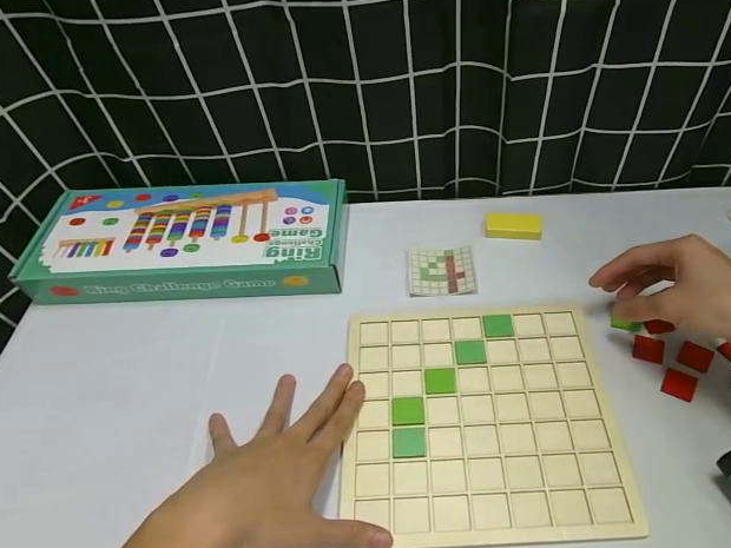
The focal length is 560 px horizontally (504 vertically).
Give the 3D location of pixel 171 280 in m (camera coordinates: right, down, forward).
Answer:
(-0.187, 0.006, 0.569)

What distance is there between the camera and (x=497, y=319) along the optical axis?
0.522 m

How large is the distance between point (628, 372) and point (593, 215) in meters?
0.206

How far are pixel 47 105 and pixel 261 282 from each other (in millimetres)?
300

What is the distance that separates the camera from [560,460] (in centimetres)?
43.1

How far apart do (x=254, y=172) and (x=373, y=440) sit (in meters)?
0.356

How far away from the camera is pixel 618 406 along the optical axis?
1.490ft

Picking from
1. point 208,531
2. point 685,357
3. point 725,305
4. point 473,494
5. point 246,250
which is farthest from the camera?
point 246,250

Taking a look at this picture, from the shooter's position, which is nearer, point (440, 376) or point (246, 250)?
point (440, 376)

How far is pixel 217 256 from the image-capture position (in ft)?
1.846

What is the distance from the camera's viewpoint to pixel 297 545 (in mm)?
373

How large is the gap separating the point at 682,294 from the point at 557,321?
0.129 meters

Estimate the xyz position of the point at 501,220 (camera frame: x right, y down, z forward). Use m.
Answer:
(0.152, -0.066, 0.612)

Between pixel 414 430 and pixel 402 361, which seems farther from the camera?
pixel 402 361

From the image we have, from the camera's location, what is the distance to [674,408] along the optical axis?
1.472 feet

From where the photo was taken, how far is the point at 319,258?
54.8cm

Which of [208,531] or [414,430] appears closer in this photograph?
[208,531]

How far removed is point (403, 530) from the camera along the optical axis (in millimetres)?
415

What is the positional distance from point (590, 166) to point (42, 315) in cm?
60.2

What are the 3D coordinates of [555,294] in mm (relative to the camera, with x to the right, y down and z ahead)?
(185, 23, 532)

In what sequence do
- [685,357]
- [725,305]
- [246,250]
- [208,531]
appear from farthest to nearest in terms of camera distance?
[246,250] → [685,357] → [725,305] → [208,531]

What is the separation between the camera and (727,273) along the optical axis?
1.288ft

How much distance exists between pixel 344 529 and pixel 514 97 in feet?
1.463
